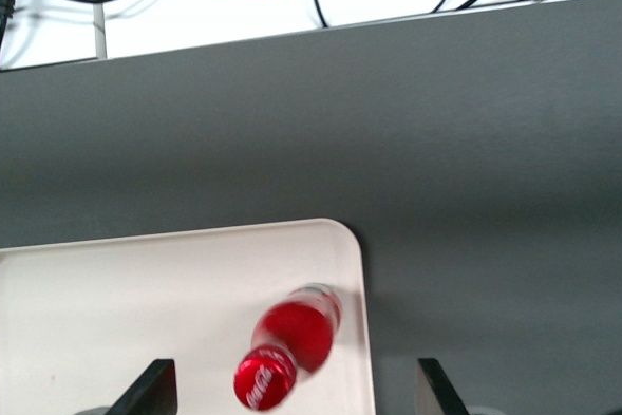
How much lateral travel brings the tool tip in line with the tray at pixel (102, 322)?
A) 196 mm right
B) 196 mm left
B
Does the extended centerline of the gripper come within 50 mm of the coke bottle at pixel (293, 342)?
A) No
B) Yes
B
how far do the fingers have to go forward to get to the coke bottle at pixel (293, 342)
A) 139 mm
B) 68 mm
B
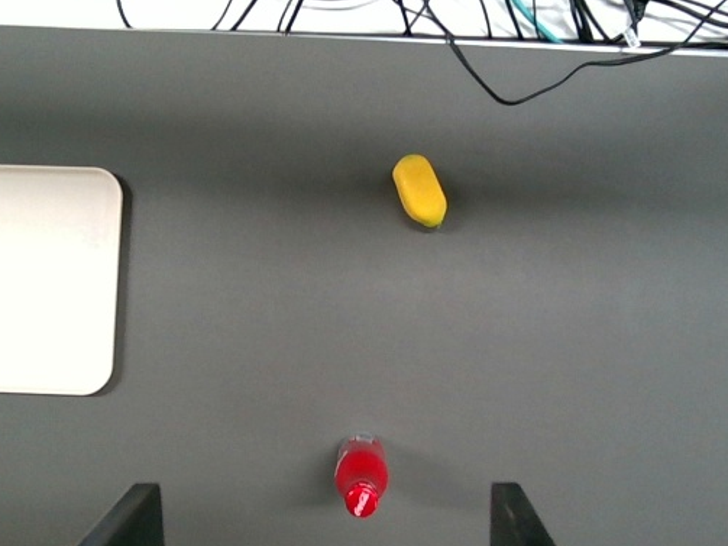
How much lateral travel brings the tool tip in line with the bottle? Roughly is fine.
11 mm right
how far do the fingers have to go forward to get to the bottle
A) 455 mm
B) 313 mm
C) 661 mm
B
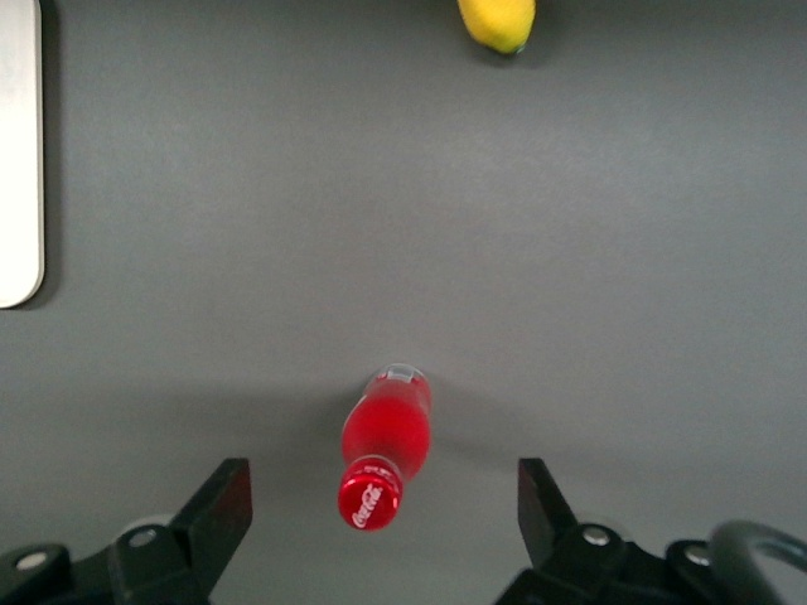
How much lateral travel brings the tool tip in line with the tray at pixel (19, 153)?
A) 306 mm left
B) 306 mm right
A
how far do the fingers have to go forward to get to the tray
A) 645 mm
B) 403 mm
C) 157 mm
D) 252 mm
D
